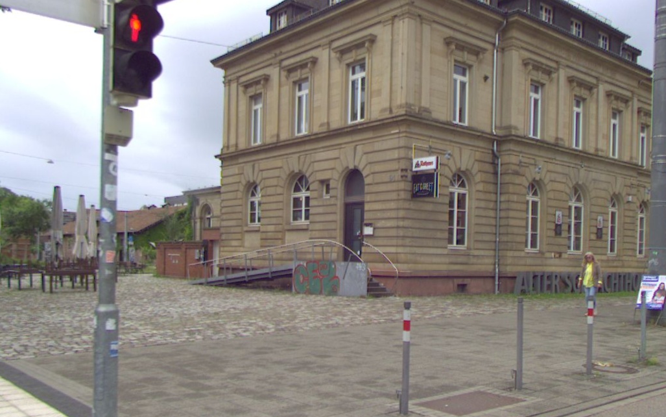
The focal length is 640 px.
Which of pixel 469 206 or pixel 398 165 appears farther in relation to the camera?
pixel 469 206

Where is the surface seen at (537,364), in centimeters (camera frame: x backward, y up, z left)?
(-941, -221, -303)

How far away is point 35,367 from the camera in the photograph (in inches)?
342

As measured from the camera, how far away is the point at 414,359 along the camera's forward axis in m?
9.65

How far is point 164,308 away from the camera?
17.2 m

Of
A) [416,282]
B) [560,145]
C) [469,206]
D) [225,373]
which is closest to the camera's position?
[225,373]

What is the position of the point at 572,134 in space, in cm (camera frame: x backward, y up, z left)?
(-2781, 299, -1015)

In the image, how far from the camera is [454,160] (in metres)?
23.4

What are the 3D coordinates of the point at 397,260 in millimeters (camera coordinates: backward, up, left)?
(-21670, -1686, -2157)

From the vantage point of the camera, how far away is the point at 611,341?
1212cm

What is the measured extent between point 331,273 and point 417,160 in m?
4.63

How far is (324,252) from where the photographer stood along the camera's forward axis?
968 inches

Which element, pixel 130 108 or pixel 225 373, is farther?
pixel 225 373

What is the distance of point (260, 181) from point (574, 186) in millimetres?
13408

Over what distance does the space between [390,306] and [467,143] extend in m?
8.41

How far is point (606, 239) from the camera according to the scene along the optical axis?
96.3ft

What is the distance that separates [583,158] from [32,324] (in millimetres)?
22868

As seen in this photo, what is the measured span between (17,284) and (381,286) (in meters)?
18.2

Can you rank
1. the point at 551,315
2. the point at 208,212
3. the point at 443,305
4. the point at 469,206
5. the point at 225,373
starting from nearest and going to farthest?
the point at 225,373 < the point at 551,315 < the point at 443,305 < the point at 469,206 < the point at 208,212

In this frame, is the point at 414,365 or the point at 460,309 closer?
the point at 414,365

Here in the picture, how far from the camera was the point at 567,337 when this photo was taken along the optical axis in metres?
12.6

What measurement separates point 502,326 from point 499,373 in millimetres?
5689

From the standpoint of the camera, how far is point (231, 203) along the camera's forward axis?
30073 mm
